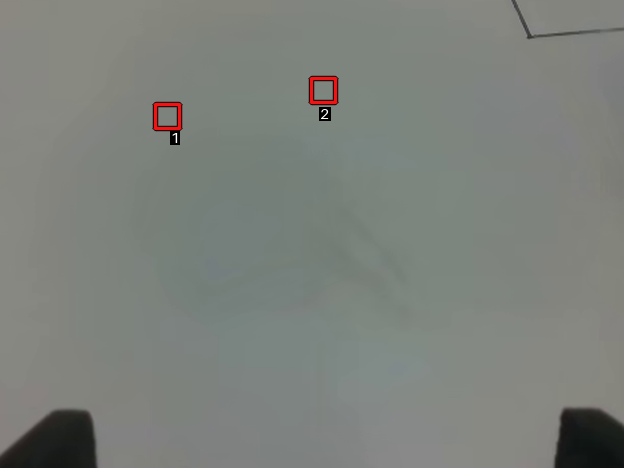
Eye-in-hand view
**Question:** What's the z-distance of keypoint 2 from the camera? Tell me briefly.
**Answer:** 438 mm, roughly.

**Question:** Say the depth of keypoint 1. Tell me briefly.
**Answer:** About 417 mm from the camera.

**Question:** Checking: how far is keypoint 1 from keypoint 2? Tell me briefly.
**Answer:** Roughly 105 mm in a straight line.

